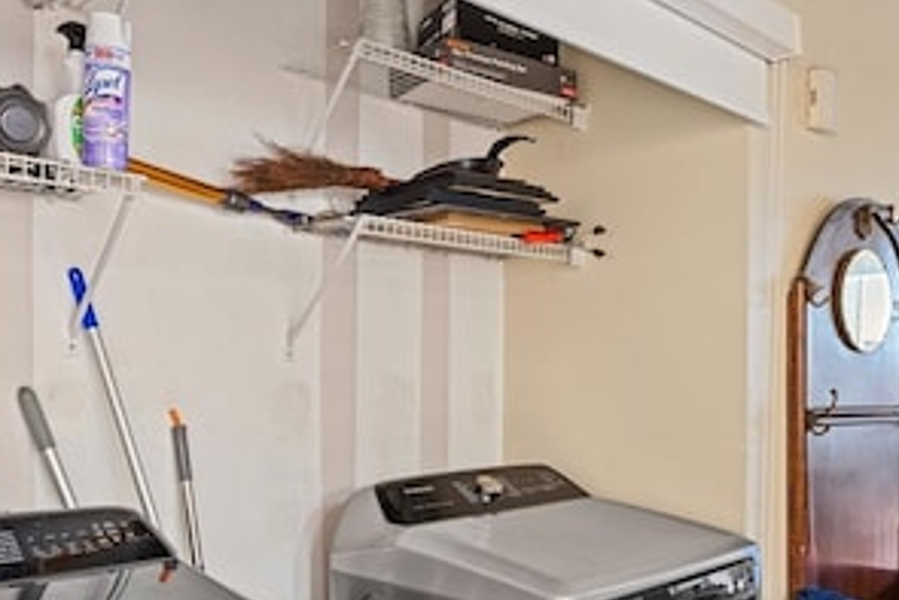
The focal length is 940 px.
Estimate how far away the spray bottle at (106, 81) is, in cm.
141.3
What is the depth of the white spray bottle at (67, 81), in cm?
143.5
